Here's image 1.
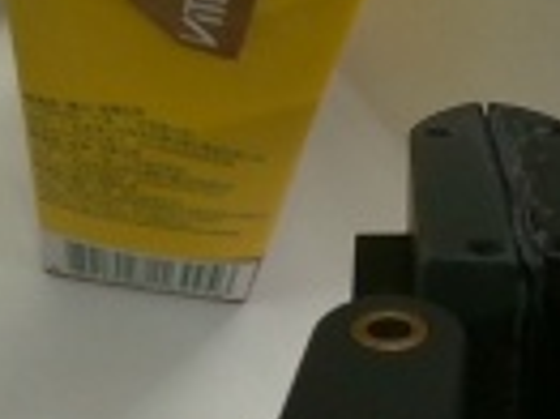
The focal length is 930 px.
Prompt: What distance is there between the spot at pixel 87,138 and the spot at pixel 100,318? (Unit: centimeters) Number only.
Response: 5.8

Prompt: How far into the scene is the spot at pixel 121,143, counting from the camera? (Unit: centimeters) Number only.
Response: 14.2

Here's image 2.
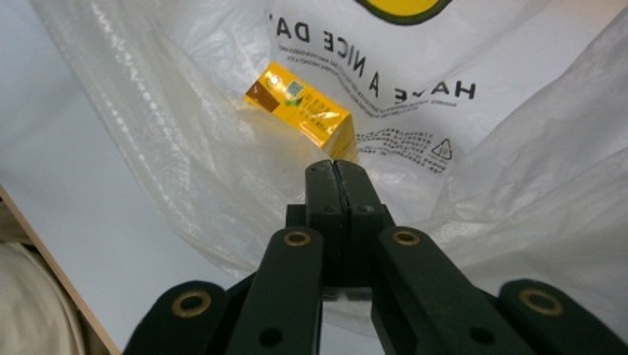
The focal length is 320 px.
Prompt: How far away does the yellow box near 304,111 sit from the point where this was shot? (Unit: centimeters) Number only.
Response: 19.1

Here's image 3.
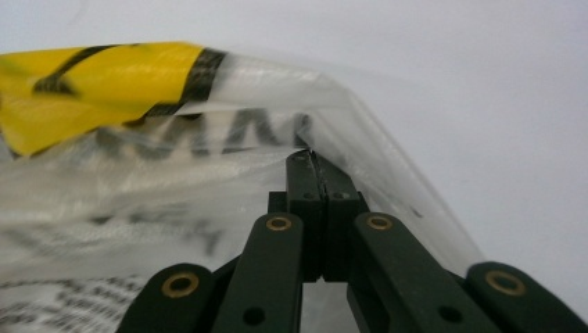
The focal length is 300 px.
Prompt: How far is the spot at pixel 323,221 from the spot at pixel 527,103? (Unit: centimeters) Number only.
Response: 10.8

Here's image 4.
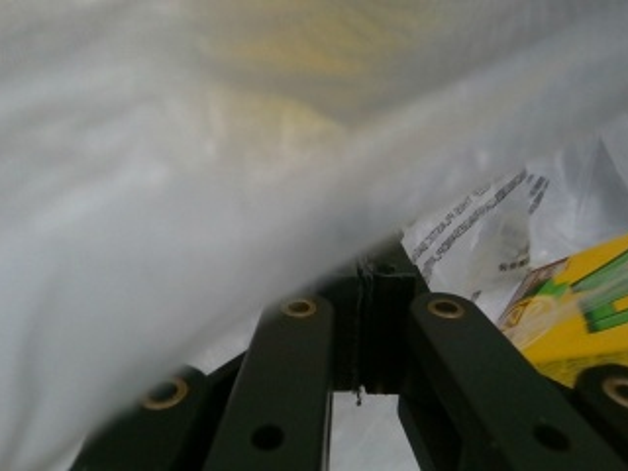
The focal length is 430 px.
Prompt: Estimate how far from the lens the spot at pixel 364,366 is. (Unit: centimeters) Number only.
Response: 8.1

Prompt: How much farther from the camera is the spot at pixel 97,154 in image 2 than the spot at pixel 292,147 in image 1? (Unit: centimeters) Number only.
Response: 20.4

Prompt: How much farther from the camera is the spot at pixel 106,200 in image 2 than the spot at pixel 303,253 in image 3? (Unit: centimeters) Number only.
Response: 25.8

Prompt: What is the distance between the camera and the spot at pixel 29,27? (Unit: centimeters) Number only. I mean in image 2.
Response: 41.0

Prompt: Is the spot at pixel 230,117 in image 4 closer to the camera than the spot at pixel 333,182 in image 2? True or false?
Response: False

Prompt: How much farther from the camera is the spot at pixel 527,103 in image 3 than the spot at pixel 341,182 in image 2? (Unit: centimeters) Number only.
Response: 3.0

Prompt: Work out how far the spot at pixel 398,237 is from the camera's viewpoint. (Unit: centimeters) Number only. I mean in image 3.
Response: 7.0

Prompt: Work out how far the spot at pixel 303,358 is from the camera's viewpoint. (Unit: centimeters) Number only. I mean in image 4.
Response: 6.1

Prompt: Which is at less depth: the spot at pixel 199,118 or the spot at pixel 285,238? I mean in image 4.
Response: spot at pixel 285,238

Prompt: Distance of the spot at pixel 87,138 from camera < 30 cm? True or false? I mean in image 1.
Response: True

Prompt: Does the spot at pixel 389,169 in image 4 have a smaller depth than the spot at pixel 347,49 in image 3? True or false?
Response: False

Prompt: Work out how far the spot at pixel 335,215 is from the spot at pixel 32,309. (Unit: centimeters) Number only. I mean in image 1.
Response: 6.5

